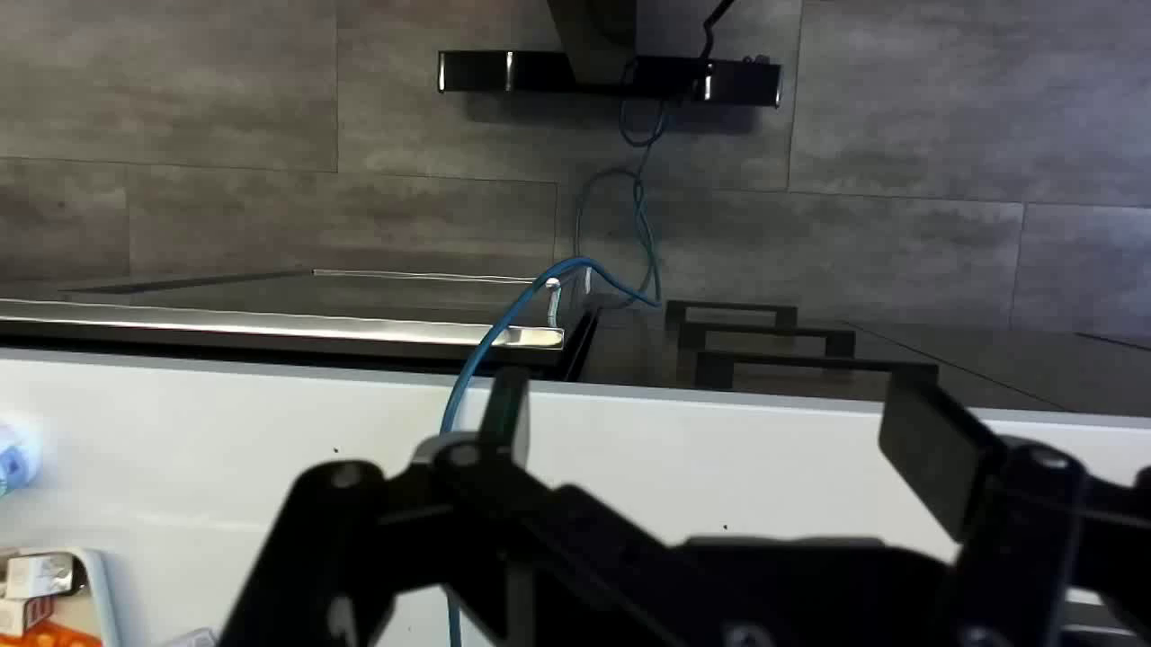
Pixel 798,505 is 0.0 centimetres above the counter.
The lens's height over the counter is 48.4 centimetres.
